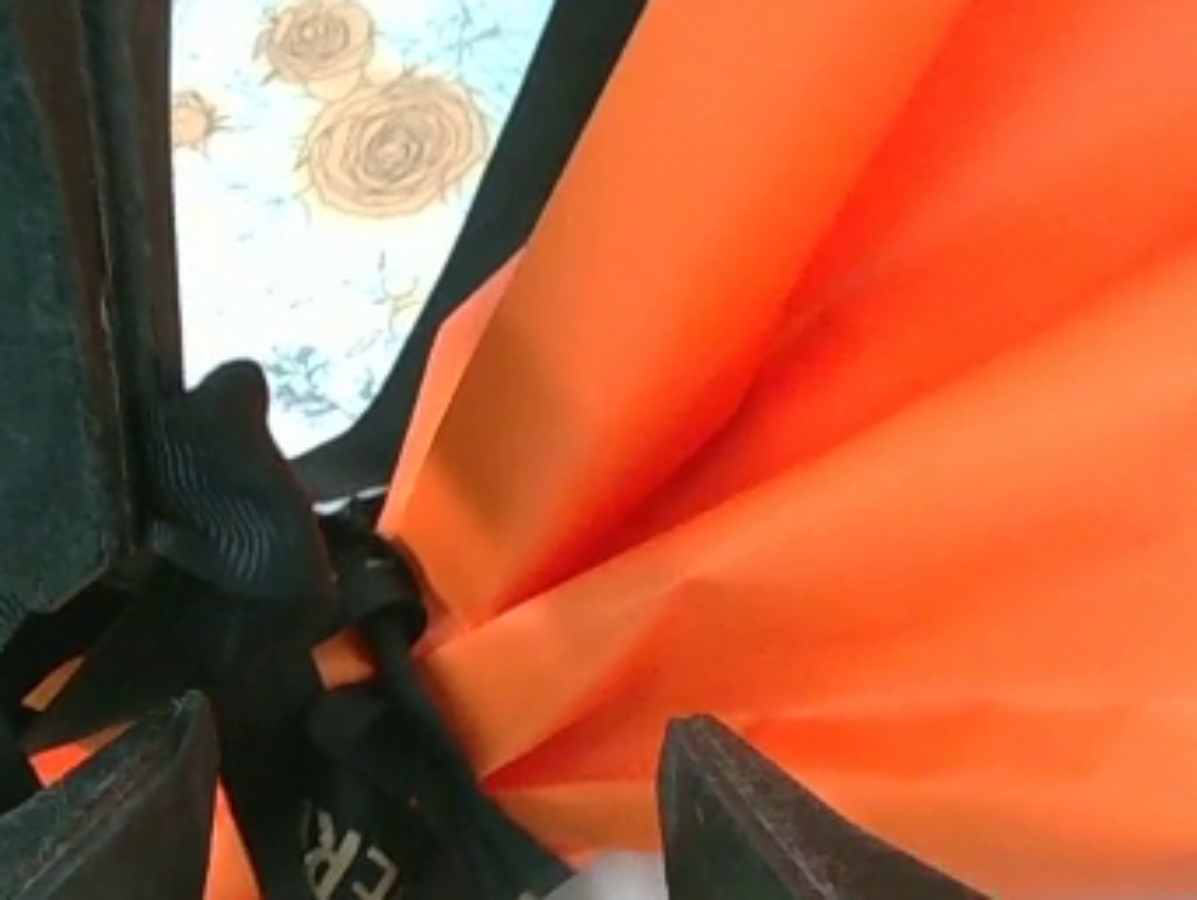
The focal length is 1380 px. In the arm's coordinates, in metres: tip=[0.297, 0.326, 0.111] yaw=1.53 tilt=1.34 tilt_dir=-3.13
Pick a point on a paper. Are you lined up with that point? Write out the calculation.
Paper: at (1072, 327)
Where the gripper would land if it went straight down: (519, 877)
Error right in the picture ≈ 0.079 m
Error up in the picture ≈ 0.054 m
Picture right, in the arm's axes = (cos(yaw), sin(yaw)) = (cos(1.53), sin(1.53)) = (0.041, 0.999)
Picture up, in the arm's axes = (-sin(yaw), cos(yaw)) = (-0.999, 0.041)
Move = error right × picture right + error up × picture up = 0.079 × (0.041, 0.999) + 0.054 × (-0.999, 0.041) = (-0.051, 0.081) m
Target = tip + move = (0.297, 0.326) + (-0.051, 0.081) = (0.246, 0.407) m
Length of the move = √((-0.051)² + 0.081²) = 0.096 m
Lined up (within 0.02 m)? 0.096 ≥ 0.02, so no
